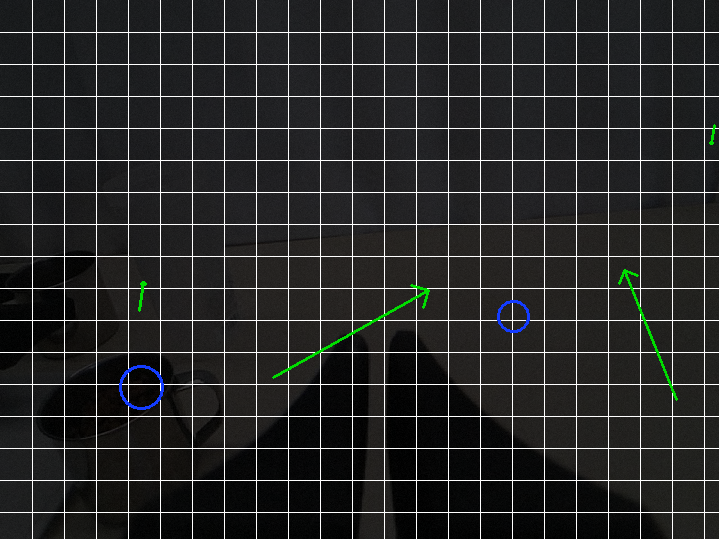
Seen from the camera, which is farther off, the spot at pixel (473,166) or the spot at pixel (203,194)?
spot at pixel (473,166)
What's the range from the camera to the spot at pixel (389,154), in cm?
69.2
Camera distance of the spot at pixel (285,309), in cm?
60.1
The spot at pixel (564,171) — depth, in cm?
69.5
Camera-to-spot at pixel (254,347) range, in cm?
54.5
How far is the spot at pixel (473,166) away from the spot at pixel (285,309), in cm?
29.6
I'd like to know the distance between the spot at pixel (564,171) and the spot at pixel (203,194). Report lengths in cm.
45.0
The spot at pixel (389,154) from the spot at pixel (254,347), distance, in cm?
29.7
